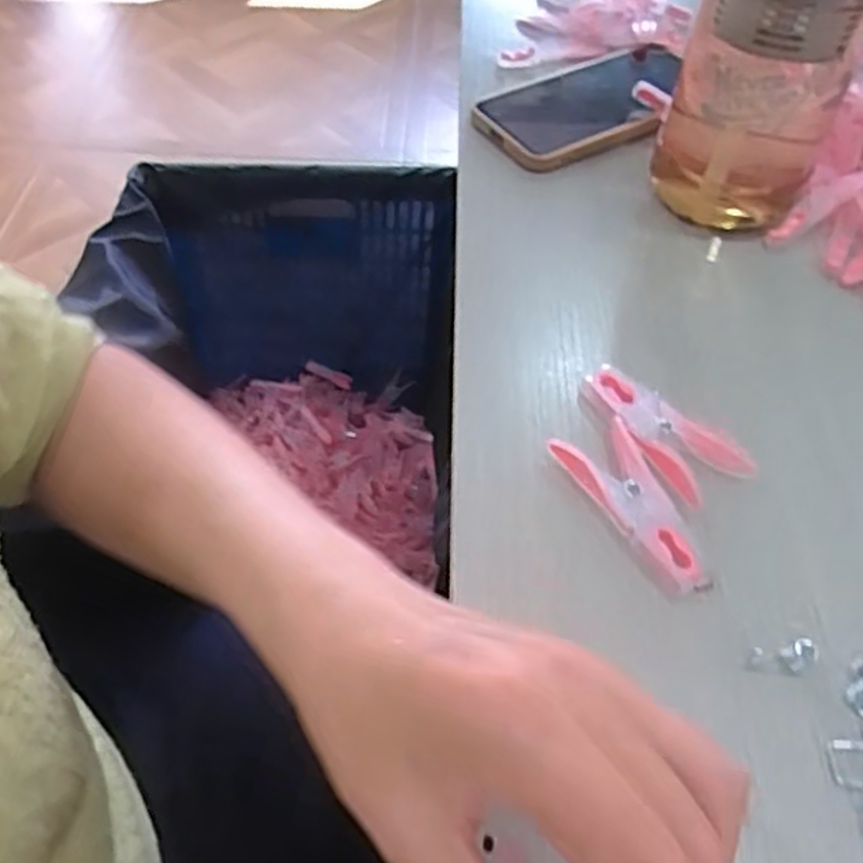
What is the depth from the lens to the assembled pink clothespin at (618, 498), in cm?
33.0
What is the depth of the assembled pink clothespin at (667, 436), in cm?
35.7
